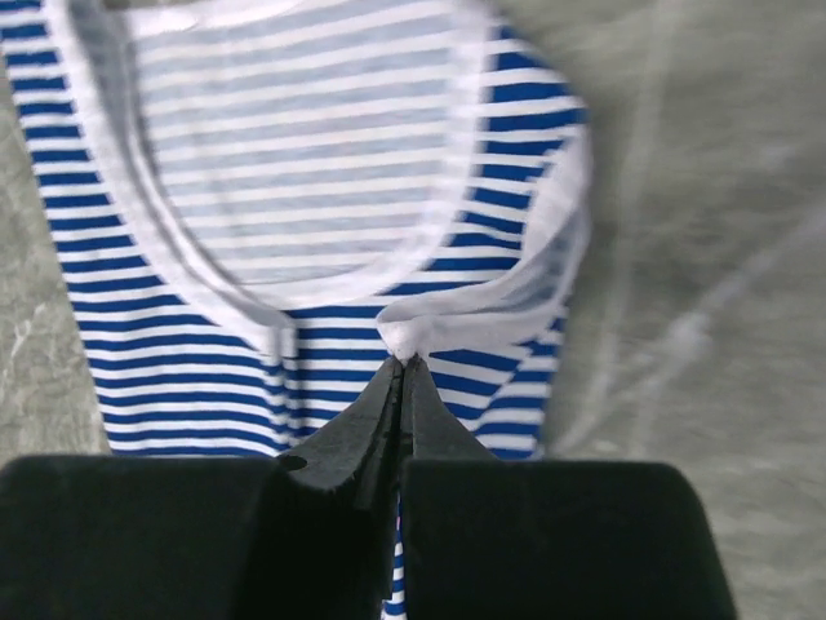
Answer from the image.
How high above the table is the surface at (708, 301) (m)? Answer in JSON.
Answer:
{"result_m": 0.000}
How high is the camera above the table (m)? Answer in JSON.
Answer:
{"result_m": 0.196}
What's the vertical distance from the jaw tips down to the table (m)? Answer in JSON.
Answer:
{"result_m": 0.062}
